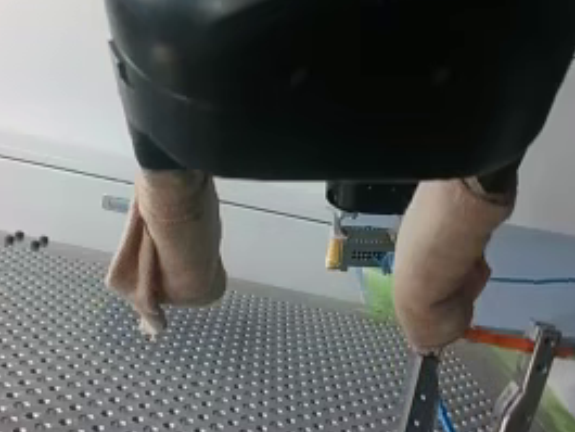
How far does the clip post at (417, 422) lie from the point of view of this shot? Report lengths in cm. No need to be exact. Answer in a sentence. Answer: The z-distance from the camera to the clip post at (417, 422) is 16 cm.
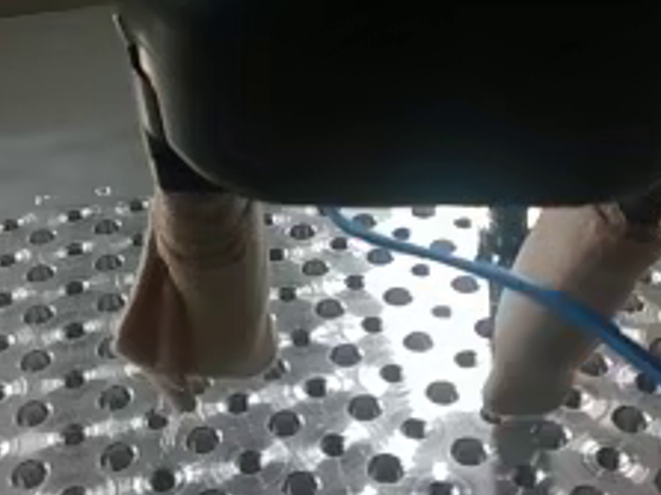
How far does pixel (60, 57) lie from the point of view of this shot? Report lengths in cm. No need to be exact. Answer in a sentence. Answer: The z-distance from the camera to pixel (60, 57) is 211 cm.
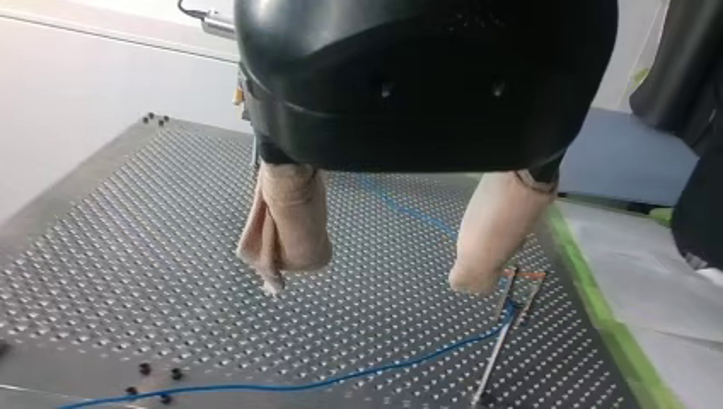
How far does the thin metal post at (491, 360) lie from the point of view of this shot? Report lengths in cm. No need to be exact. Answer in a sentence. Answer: The z-distance from the camera to the thin metal post at (491, 360) is 52 cm.
